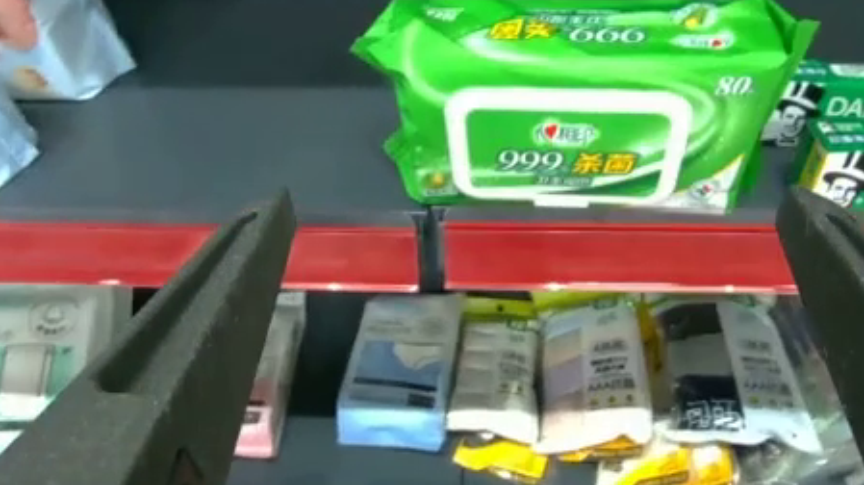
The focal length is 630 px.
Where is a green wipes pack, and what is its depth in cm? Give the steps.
Position in the image: (584, 99)
Edges: (399, 104), (774, 102)
Size in the image = sqrt((774 - 399)**2 + (104 - 102)**2) = 375 px
Actual size ~ 18.7 cm
Depth = focal length * actual size / size in the image = 630 * 18.7 / 375 = 31.4 cm
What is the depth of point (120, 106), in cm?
46.6
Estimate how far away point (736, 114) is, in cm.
31.2
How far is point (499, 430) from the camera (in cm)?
70.3
